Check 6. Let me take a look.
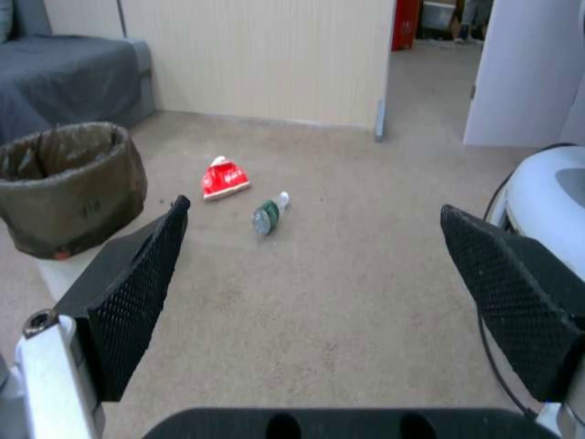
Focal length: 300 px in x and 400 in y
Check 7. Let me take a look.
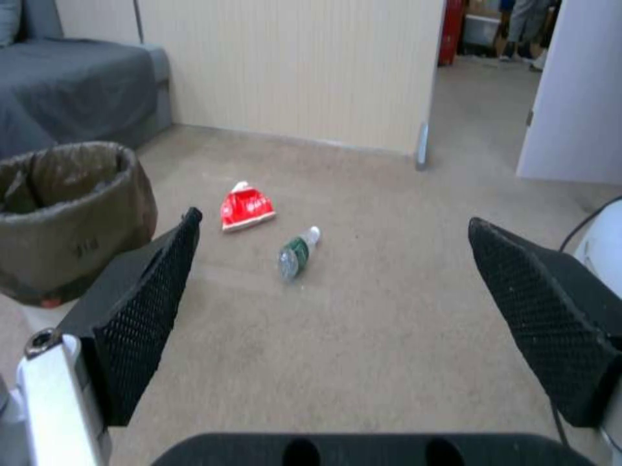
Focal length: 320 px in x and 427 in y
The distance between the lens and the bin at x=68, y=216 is 0.470 metres.
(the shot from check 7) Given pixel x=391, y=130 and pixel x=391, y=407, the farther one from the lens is pixel x=391, y=130.
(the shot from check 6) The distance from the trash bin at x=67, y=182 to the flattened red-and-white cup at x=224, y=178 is 0.522 metres.
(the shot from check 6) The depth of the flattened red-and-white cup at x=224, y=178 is 1.016 metres.
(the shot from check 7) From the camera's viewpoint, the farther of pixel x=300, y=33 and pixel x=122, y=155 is pixel x=300, y=33.
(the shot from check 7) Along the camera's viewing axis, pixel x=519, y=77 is 2.862 metres out.
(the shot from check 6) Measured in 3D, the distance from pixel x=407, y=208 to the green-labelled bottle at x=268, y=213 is 0.456 metres.
